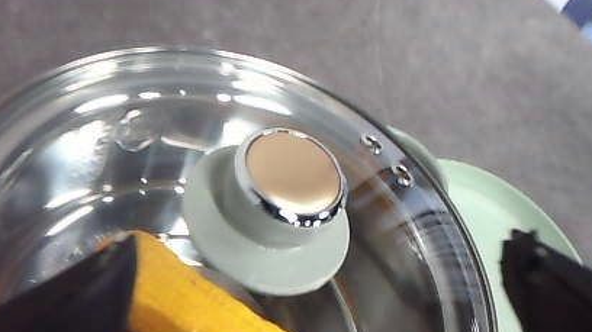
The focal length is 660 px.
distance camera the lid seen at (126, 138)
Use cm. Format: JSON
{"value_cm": 33.3}
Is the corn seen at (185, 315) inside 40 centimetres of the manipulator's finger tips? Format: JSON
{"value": true}
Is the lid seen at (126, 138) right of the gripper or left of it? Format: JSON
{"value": "left"}
